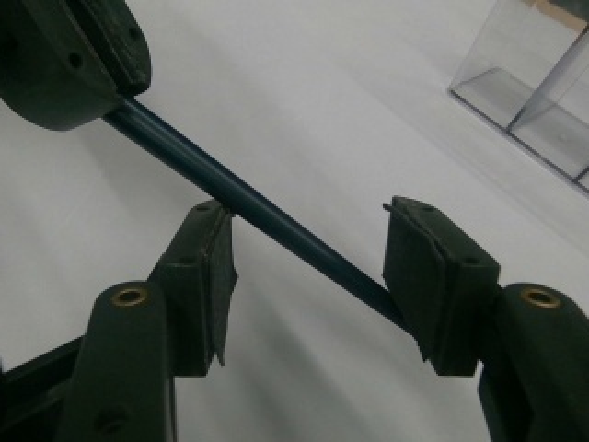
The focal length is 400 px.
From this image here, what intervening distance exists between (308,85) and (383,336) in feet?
0.457

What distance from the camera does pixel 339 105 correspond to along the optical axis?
212 mm

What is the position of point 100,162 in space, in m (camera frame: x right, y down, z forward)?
(-0.079, -0.024, 0.160)

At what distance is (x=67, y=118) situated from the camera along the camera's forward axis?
84 millimetres

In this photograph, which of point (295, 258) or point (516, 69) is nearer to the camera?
point (295, 258)

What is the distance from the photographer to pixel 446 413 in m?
0.130

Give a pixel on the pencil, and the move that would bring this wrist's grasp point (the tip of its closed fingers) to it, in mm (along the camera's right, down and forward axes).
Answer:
(258, 207), offset (-12, -9, -26)

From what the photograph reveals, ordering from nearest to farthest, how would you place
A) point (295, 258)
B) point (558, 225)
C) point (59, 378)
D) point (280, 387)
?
point (59, 378) < point (280, 387) < point (295, 258) < point (558, 225)

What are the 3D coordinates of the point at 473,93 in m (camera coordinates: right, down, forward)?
(0.099, -0.071, 0.225)

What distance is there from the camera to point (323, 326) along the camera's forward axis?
0.455 feet

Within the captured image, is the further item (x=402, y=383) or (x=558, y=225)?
(x=558, y=225)

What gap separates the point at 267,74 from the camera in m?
0.217

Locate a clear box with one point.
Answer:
[571, 102]

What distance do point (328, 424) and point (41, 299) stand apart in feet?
0.322

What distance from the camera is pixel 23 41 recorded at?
74 millimetres

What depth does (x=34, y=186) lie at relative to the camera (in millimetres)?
147

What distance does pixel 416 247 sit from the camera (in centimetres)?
8.7

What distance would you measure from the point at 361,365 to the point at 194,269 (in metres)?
0.085

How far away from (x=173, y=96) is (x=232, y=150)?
0.044 m
